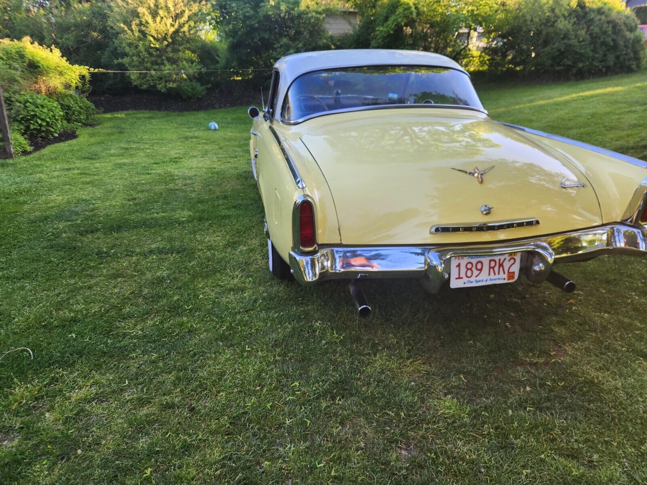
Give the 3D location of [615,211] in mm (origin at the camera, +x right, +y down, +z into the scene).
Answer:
(1675, -178, 2352)

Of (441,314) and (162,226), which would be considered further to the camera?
(162,226)

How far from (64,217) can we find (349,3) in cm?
1334

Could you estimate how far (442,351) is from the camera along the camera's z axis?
2.37 m

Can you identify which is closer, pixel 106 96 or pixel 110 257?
pixel 110 257

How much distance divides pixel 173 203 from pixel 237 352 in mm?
3106

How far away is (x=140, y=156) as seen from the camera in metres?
7.56

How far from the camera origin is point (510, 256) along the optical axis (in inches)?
86.0

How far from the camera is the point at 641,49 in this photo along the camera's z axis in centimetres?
1334

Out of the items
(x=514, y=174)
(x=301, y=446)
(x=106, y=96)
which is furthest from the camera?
(x=106, y=96)

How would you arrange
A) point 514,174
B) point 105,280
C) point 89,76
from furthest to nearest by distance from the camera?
point 89,76, point 105,280, point 514,174

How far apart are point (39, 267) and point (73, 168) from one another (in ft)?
12.9

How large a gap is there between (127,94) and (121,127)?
184 inches

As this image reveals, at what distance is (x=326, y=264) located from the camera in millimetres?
2156

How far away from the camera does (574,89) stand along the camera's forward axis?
11609 mm

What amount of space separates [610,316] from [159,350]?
280cm

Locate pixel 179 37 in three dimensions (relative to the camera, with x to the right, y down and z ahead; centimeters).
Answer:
(-473, -674, 1348)

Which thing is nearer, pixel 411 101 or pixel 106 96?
pixel 411 101

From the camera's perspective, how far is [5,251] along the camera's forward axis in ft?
11.9

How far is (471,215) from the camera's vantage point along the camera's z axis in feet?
7.11

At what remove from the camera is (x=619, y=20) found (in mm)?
13203

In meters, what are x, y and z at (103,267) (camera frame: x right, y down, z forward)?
(-1.82, 0.21, 3.39)

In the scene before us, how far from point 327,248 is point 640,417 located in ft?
5.42
